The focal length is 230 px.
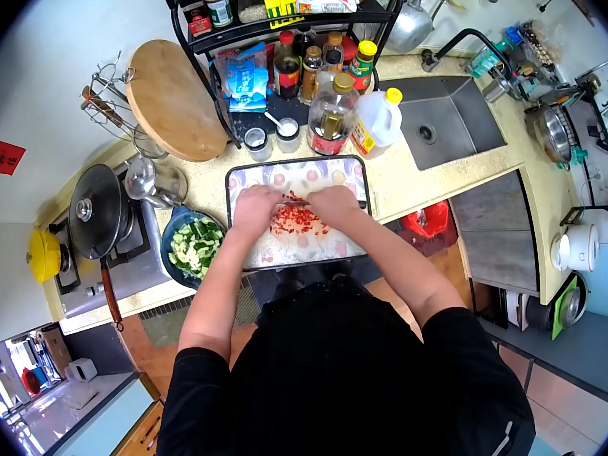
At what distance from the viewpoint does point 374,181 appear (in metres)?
0.650

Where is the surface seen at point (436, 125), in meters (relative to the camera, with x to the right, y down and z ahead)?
(0.676, -0.540, 0.986)

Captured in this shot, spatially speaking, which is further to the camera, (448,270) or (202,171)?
(448,270)

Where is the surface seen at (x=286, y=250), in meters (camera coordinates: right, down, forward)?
(-0.046, 0.060, 0.620)

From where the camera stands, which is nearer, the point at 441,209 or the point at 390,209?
the point at 390,209

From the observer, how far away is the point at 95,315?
1.943 feet

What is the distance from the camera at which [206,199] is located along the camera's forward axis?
0.644 m

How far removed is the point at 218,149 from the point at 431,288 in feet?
1.719

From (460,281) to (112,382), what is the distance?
3.086 meters

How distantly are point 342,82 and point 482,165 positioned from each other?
26.98 inches

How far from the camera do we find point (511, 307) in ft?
3.496

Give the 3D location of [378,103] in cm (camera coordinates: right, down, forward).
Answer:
(16.5, -28.4, 45.7)

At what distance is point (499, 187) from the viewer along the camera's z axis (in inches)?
38.81

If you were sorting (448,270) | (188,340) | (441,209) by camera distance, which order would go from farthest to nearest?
1. (448,270)
2. (441,209)
3. (188,340)

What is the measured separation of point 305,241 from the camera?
2.054 feet

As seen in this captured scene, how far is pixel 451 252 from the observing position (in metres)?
1.527

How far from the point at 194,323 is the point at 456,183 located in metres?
0.838

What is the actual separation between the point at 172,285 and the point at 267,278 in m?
0.849

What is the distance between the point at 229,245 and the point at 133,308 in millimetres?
546

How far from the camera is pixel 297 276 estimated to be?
56.50 inches

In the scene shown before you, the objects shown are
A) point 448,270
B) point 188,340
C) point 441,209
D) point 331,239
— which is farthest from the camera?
point 448,270

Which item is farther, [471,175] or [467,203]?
[467,203]

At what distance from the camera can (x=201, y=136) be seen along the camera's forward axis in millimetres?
441
